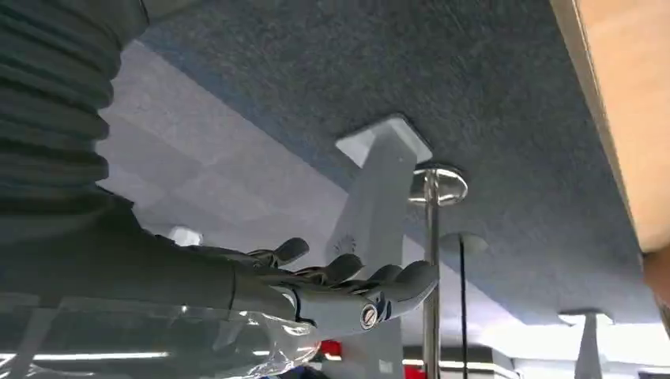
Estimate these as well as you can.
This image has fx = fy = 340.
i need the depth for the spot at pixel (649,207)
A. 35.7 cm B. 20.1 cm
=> A.
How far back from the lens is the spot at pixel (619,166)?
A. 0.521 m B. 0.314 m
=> B.
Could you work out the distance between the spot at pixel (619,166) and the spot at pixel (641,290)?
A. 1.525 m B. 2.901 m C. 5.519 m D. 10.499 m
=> B.
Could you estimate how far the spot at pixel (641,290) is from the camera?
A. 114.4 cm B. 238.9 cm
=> B.
